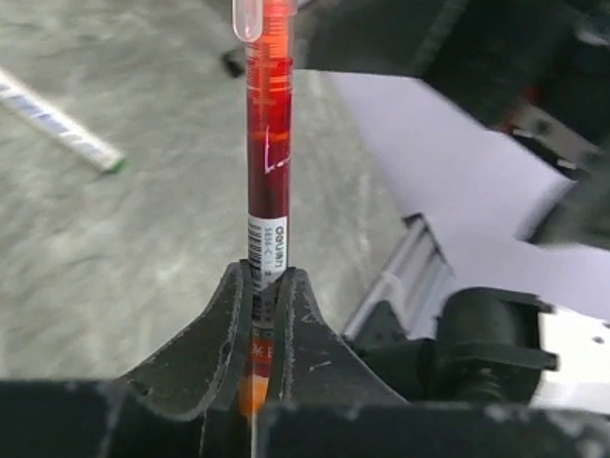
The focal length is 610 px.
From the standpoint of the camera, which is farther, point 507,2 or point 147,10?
point 147,10

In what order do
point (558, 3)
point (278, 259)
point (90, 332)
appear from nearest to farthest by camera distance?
point (278, 259) < point (558, 3) < point (90, 332)

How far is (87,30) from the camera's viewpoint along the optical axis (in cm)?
37.4

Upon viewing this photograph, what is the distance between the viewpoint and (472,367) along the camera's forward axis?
0.404 metres

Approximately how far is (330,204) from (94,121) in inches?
10.16

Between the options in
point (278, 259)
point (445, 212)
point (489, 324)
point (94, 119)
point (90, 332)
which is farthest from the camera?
point (445, 212)

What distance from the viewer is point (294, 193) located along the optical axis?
51.9cm

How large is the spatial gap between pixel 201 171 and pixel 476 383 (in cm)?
23.5

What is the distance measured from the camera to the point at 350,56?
0.612 ft

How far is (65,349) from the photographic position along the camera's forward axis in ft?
0.969

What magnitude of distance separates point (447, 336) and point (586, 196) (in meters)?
0.304

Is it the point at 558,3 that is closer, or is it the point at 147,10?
the point at 558,3

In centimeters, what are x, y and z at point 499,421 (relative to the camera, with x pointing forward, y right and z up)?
(3.4, 1.1, -1.1)

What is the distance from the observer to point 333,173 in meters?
0.589

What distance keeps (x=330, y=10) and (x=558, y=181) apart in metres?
0.562

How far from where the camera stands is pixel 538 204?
681 millimetres

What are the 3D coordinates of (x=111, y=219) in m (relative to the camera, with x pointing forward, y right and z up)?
(0.344, -0.111, 0.006)

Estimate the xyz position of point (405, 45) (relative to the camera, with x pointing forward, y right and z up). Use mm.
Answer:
(206, 35, 63)

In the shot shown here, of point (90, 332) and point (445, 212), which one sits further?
point (445, 212)

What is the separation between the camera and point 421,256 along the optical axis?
2.282ft

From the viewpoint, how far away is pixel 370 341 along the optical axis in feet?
1.722

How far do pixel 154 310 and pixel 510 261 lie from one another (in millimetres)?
497

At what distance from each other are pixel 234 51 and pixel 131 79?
126 mm
